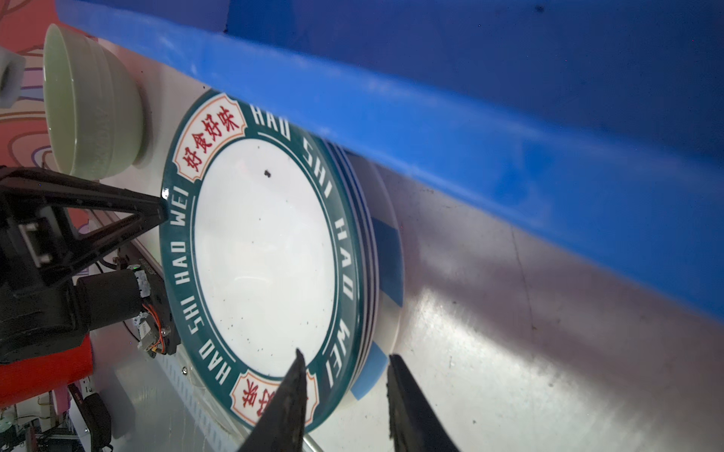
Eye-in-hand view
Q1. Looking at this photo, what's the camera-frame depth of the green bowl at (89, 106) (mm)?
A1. 255

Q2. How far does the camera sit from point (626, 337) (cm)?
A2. 9.4

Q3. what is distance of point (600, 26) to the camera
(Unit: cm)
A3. 8.8

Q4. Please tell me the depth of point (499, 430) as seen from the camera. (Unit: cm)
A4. 12.1

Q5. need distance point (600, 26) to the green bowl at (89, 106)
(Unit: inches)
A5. 15.3

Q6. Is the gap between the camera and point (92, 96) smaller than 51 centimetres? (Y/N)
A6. Y

